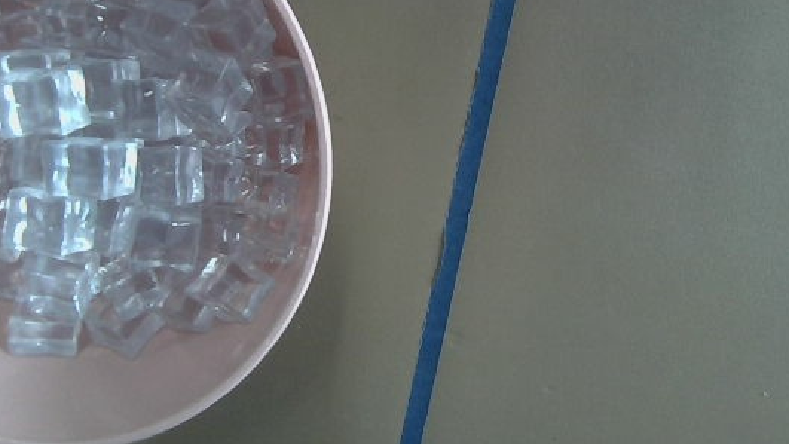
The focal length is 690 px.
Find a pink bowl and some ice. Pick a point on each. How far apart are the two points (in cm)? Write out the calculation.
Pink bowl: pixel (92, 400), depth ≈ 26.2 cm
Ice: pixel (92, 168), depth ≈ 26.3 cm
Difference across the image ≈ 8.8 cm
Depth difference = 26.3 − 26.2 = 0.1 cm
Straight-line distance = √(difference across the image² + depth difference²) = √(8.8² + 0.1²) = 8.8 cm
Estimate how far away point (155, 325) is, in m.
0.280
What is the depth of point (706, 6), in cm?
29.6
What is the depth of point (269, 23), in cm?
25.3
